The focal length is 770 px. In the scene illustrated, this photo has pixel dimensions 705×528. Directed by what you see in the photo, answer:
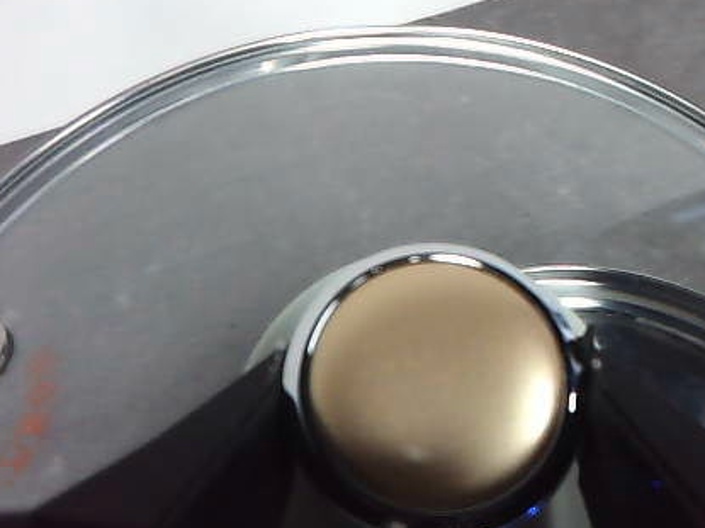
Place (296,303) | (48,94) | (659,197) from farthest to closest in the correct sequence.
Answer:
(48,94)
(659,197)
(296,303)

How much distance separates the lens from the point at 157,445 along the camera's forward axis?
0.324 feet

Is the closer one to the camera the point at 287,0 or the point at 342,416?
the point at 342,416

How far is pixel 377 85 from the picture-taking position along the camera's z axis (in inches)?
8.24

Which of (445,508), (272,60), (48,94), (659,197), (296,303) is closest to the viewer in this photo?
(445,508)

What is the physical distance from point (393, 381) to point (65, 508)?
0.04 metres

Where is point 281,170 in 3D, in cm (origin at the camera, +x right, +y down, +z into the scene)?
(-1.8, -2.4, 19.8)

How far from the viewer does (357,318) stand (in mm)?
111

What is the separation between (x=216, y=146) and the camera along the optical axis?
0.667ft

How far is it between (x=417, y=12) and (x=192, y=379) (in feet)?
2.16

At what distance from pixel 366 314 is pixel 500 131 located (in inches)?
4.09

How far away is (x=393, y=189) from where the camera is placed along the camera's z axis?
0.634 ft

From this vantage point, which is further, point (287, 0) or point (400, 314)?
point (287, 0)

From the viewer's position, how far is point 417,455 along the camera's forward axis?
0.10 metres

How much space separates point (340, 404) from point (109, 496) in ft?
0.10

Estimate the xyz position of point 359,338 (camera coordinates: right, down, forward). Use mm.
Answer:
(1, 10, 110)

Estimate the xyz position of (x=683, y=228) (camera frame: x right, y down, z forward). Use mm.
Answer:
(80, -8, 180)

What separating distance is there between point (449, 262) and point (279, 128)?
0.337ft

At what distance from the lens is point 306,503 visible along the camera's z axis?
0.12 meters

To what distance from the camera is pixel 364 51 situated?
0.21 m

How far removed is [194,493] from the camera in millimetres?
88

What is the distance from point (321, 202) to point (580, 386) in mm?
97

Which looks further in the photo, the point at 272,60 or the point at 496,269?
the point at 272,60
